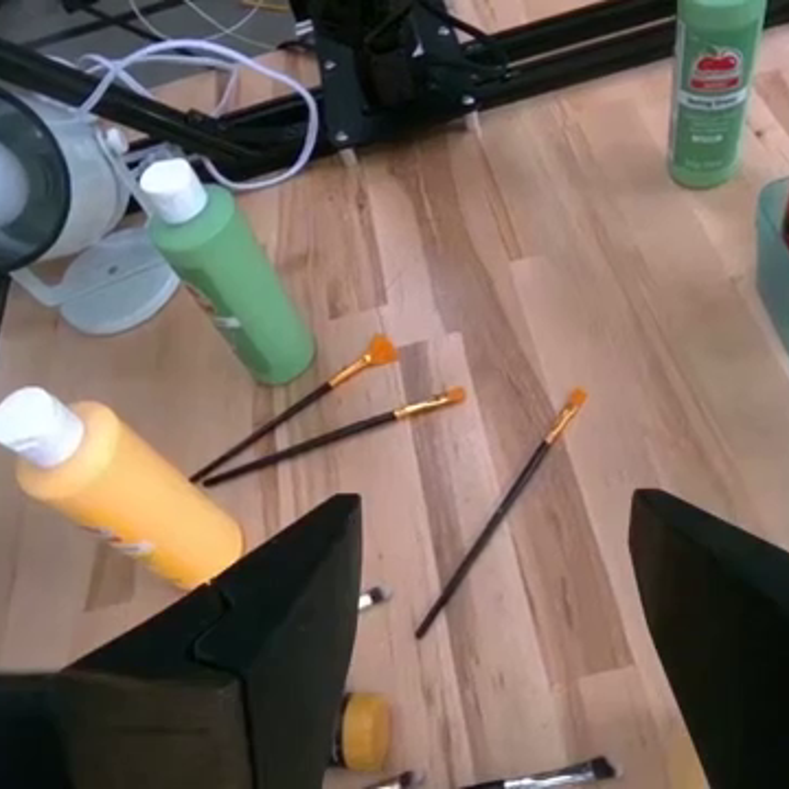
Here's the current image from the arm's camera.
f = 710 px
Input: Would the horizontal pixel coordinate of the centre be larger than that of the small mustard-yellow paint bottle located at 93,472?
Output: yes
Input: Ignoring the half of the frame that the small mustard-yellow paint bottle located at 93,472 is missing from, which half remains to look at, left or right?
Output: left
